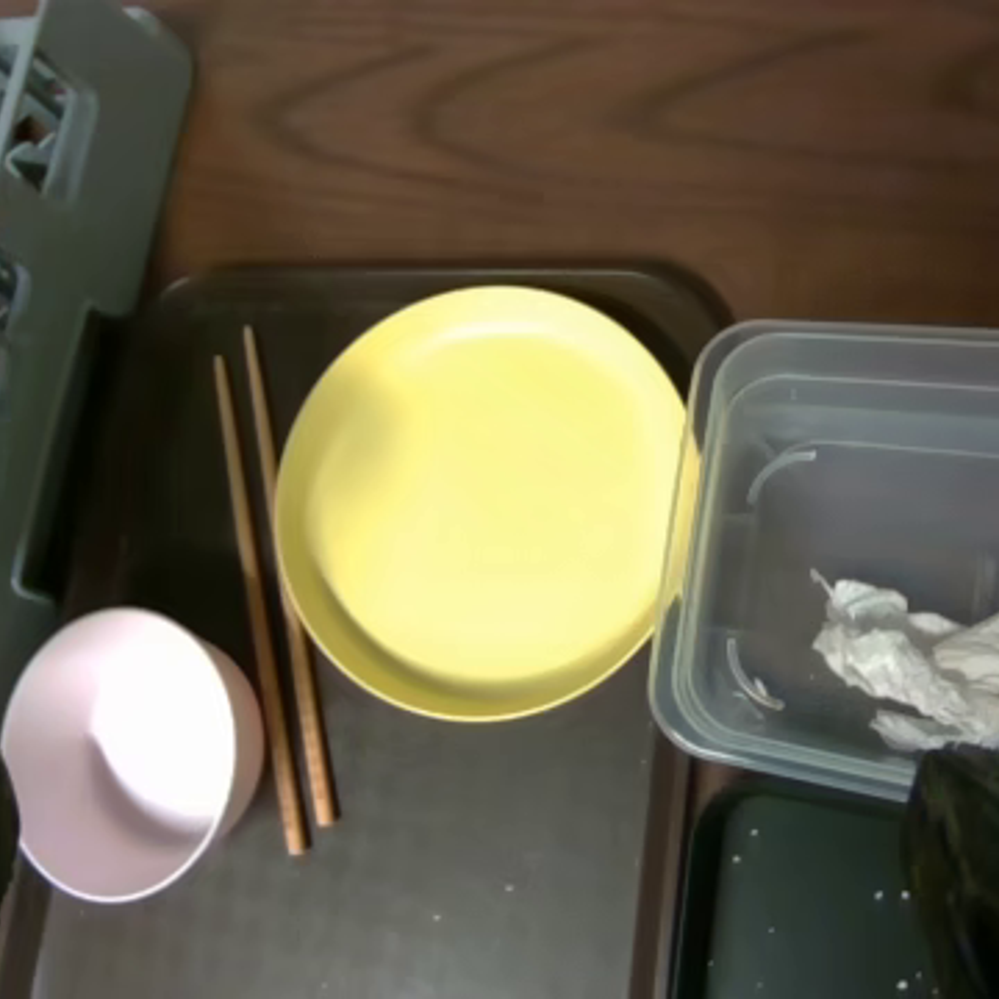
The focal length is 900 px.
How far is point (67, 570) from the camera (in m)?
0.46
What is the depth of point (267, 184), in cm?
47.6
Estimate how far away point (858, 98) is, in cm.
38.5
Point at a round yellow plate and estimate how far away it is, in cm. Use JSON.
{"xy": [475, 481], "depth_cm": 40.1}
